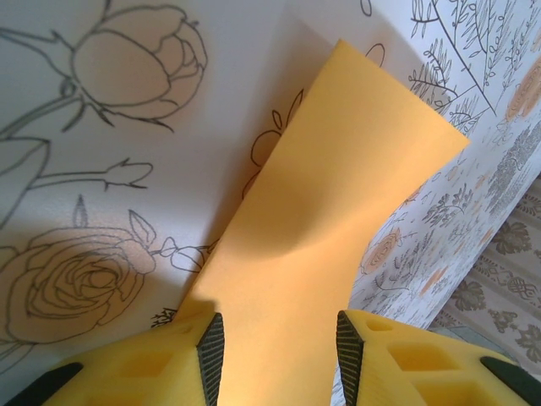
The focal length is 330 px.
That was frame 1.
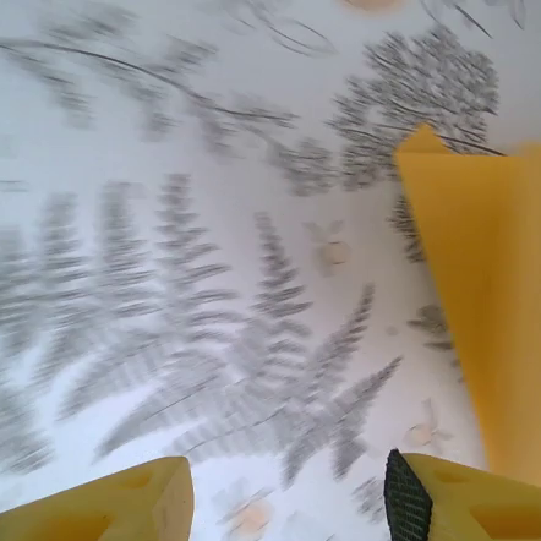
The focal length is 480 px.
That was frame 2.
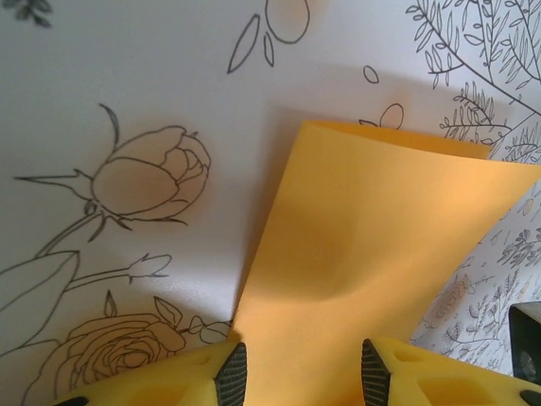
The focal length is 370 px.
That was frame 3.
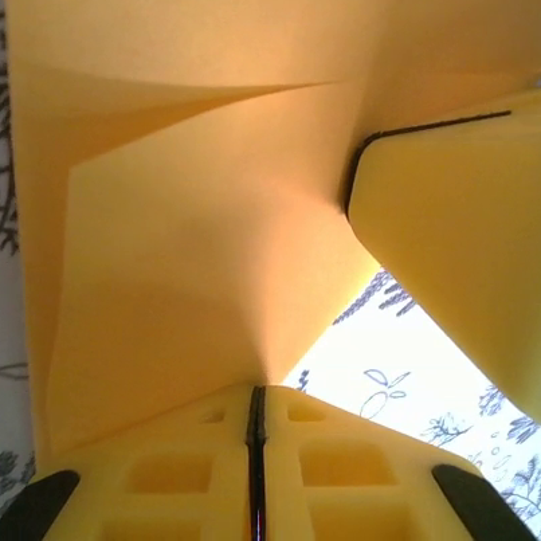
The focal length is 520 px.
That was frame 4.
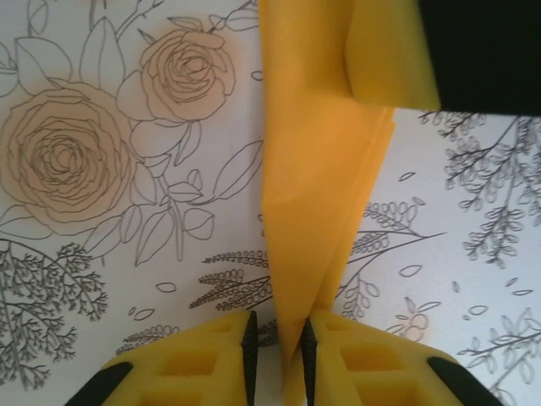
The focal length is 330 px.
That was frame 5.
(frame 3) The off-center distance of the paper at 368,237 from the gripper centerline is 2 centimeters to the right.
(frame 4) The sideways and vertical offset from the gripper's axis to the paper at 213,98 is 1 centimeter to the left and 6 centimeters up.
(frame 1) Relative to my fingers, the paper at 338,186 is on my right.
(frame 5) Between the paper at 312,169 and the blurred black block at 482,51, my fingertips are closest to the paper.
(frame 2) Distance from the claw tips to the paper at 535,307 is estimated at 11 centimeters.
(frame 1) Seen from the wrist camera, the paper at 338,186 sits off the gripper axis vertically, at 4 centimeters up.
